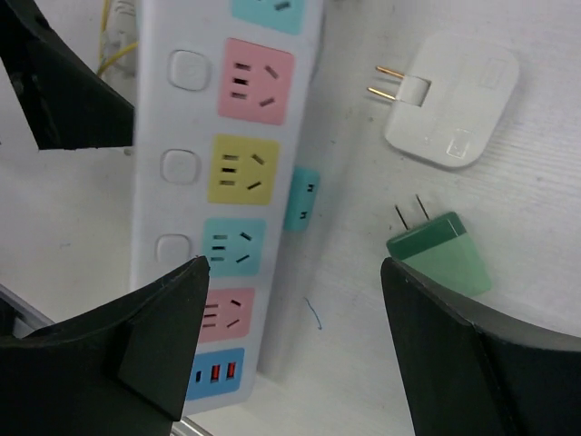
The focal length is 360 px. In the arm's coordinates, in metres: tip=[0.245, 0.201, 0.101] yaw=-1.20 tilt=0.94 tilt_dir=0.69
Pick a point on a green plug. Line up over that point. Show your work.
Green plug: pixel (440, 256)
Where the gripper would land: (350, 250)
Error right in the image ≈ 0.055 m
Error up in the image ≈ 0.000 m
Image right, in the arm's axes = (cos(yaw), sin(yaw)) = (cos(-1.20), sin(-1.20)) = (0.362, -0.932)
Image up, in the arm's axes = (-sin(yaw), cos(yaw)) = (0.932, 0.362)
Move = error right × image right + error up × image up = 0.055 × (0.362, -0.932) + 0.000 × (0.932, 0.362) = (0.020, -0.051) m
Target = tip + move = (0.245, 0.201) + (0.020, -0.051) = (0.265, 0.150) m
Length of the move = √(0.020² + (-0.051)²) = 0.055 m
Lined up already (within 0.02 m)? 0.055 ≥ 0.02, so no
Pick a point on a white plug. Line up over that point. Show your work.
White plug: pixel (454, 98)
Where the gripper would land: (350, 250)
Error right in the image ≈ 0.063 m
Error up in the image ≈ 0.084 m
Image right, in the arm's axes = (cos(yaw), sin(yaw)) = (cos(-1.20), sin(-1.20)) = (0.362, -0.932)
Image up, in the arm's axes = (-sin(yaw), cos(yaw)) = (0.932, 0.362)
Move = error right × image right + error up × image up = 0.063 × (0.362, -0.932) + 0.084 × (0.932, 0.362) = (0.101, -0.028) m
Target = tip + move = (0.245, 0.201) + (0.101, -0.028) = (0.346, 0.173) m
Length of the move = √(0.101² + (-0.028)²) = 0.105 m
Lined up already (within 0.02 m)? 0.105 ≥ 0.02, so no
